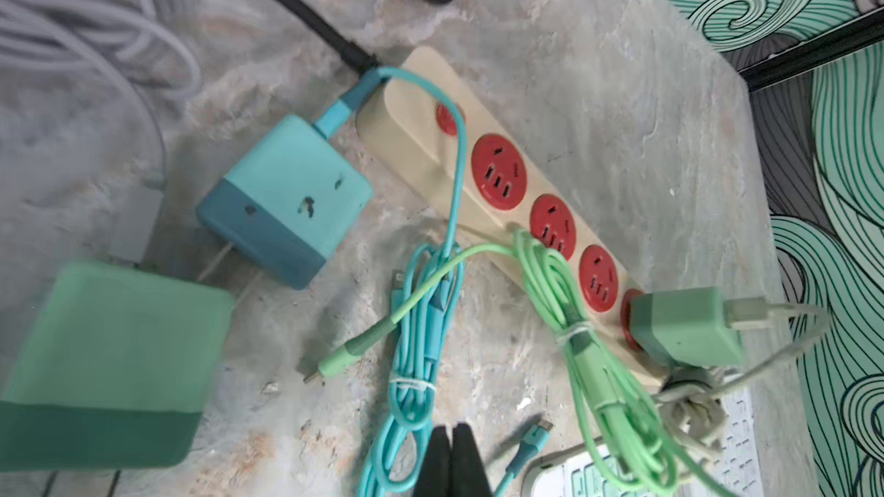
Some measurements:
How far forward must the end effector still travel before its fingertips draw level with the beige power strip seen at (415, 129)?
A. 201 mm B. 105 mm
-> B. 105 mm
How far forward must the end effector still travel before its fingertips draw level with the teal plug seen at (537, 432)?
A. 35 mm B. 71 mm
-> B. 71 mm
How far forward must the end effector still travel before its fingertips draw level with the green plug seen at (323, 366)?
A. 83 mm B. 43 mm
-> B. 43 mm
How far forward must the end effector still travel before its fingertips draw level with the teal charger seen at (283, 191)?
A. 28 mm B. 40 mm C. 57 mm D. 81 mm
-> C. 57 mm
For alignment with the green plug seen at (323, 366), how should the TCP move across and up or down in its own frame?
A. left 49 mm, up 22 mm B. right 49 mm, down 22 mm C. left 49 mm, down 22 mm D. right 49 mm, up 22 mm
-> C. left 49 mm, down 22 mm
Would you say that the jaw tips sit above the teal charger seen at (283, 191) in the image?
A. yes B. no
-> B. no
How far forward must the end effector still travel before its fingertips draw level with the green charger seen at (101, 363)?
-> 8 mm
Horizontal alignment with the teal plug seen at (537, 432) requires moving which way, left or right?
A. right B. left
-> A. right
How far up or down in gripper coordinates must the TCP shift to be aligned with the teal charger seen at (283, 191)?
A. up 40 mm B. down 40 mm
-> A. up 40 mm
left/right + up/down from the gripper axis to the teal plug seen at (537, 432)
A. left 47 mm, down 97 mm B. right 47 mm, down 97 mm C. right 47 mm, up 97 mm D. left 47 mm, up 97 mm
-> B. right 47 mm, down 97 mm
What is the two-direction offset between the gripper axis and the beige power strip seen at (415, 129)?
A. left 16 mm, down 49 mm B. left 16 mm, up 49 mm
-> B. left 16 mm, up 49 mm
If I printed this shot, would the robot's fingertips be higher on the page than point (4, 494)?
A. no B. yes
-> B. yes
